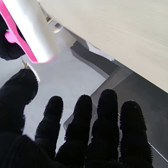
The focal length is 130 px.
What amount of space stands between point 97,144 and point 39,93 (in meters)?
0.666

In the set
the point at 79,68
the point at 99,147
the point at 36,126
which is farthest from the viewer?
the point at 79,68

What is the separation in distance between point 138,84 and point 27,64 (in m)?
0.705

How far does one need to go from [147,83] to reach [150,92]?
3.7 cm

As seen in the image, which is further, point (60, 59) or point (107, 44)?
point (60, 59)

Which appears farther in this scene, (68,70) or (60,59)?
(60,59)

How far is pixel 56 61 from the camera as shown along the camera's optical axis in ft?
2.672

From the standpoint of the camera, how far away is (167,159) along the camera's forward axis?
0.415m

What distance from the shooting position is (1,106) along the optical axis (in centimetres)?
5.7

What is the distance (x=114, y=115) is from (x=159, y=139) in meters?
0.420

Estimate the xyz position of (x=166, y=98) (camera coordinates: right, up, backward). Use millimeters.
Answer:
(286, -52, -490)

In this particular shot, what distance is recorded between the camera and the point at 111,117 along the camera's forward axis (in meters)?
0.115

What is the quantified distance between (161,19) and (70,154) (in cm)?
24.7

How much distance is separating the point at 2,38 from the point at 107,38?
12.63 inches

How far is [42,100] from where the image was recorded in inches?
26.62

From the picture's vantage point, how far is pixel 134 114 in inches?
4.47

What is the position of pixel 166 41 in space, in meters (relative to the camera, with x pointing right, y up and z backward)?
(0.149, 0.079, -0.261)

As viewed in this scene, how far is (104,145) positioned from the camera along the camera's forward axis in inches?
3.93

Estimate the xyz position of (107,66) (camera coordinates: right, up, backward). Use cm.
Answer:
(11.2, 8.8, -65.9)

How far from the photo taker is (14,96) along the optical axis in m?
0.064

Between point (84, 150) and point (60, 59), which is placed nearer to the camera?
point (84, 150)

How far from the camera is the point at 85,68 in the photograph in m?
0.700

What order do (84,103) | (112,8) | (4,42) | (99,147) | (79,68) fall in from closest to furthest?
(99,147) < (84,103) < (4,42) < (112,8) < (79,68)
